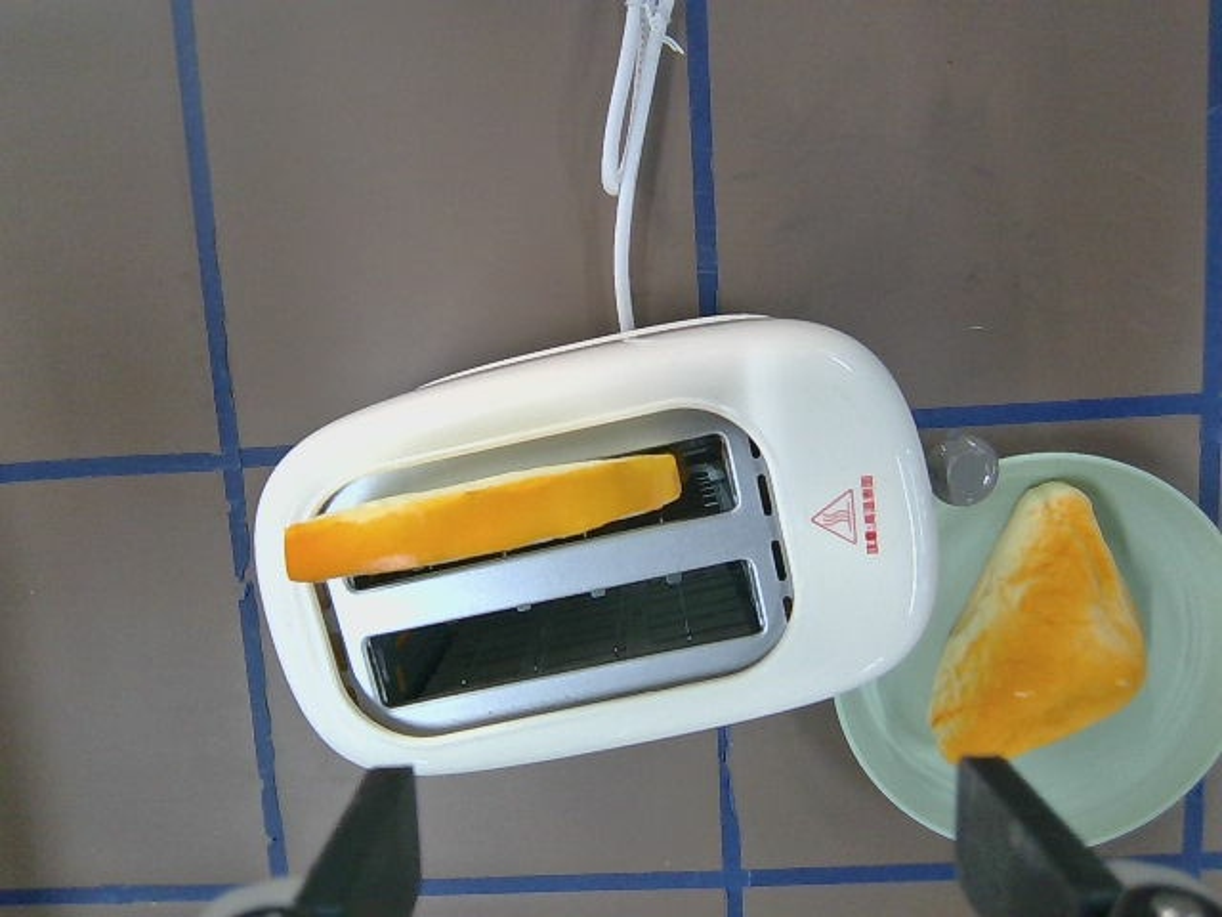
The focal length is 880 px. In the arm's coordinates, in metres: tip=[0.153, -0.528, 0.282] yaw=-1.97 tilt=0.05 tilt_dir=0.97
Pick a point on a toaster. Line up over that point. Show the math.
Toaster: at (749, 600)
Going straight down, the gripper lands at: (673, 578)
Offset right in the picture ≈ 0.025 m
Offset up in the picture ≈ -0.003 m
Picture right, in the arm's axes = (cos(yaw), sin(yaw)) = (cos(-1.97), sin(-1.97)) = (-0.389, -0.921)
Picture up, in the arm's axes = (-sin(yaw), cos(yaw)) = (0.921, -0.389)
Move = offset right * picture right + offset up * picture up = 0.025 * (-0.389, -0.921) + (-0.003) * (0.921, -0.389) = (-0.012, -0.022) m
Goal = tip + move = (0.153, -0.528) + (-0.012, -0.022) = (0.141, -0.550) m
Distance to move = sqrt((-0.012)^2 + (-0.022)^2) = 0.025 m
Lined up before moving (within 0.02 m)? 0.025 >= 0.02, so no
